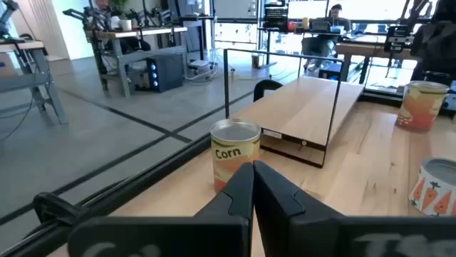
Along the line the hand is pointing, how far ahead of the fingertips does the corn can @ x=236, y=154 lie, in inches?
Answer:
6.5 inches
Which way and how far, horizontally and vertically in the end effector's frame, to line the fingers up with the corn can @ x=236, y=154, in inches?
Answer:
Left by 0.1 inches, then down by 2.8 inches
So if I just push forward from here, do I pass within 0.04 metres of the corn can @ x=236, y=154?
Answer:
No
